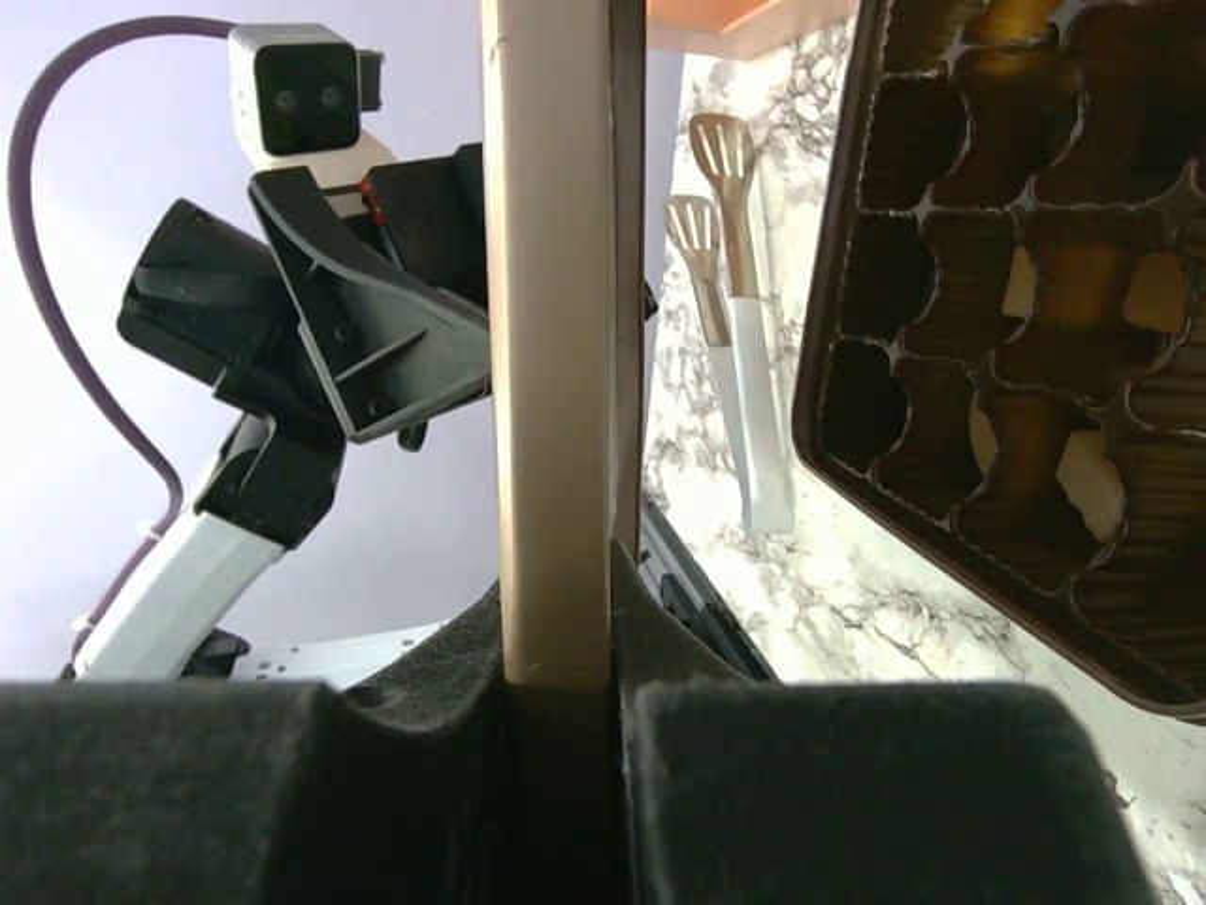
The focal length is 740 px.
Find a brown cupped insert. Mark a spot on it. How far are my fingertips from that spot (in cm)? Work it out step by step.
Where the fingertips would meet: pixel (579, 555), depth: about 14.9 cm
Brown cupped insert: pixel (965, 325), depth: about 22.0 cm
Ahead = object depth - fingertip depth = 22.0 - 14.9 = 7.1 cm
Right of the fingertips: about 11.3 cm
Down from the fingertips: about -5.9 cm
Total distance = sqrt(ahead^2 + right^2 + down^2) = sqrt(7.1^2 + 11.3^2 + (-5.9)^2) = 14.6 cm
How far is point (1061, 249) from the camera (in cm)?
17.9
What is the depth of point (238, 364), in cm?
34.4
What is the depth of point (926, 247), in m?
0.240
